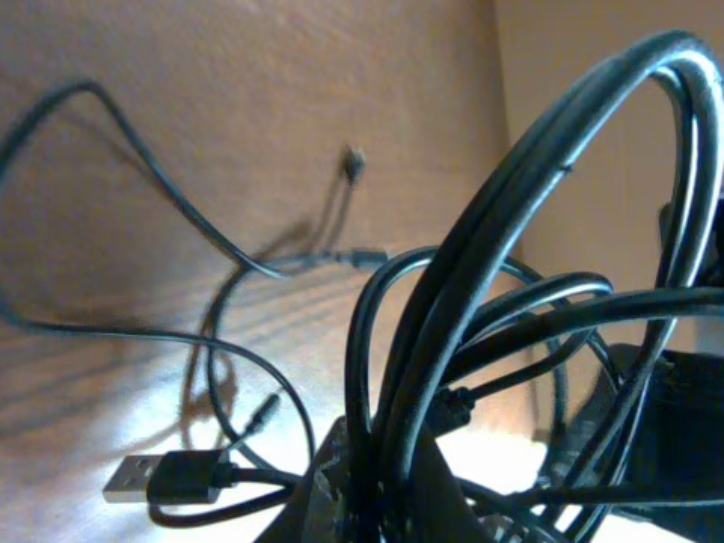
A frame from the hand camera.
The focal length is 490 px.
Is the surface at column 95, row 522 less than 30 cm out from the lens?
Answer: yep
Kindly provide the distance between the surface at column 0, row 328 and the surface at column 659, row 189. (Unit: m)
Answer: about 0.842 m
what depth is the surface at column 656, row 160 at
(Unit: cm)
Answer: about 74.1 cm
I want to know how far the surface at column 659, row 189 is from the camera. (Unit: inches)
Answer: about 29.3 in
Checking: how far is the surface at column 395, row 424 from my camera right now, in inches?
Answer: about 2.9 in
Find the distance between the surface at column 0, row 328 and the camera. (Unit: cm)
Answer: about 15.1 cm
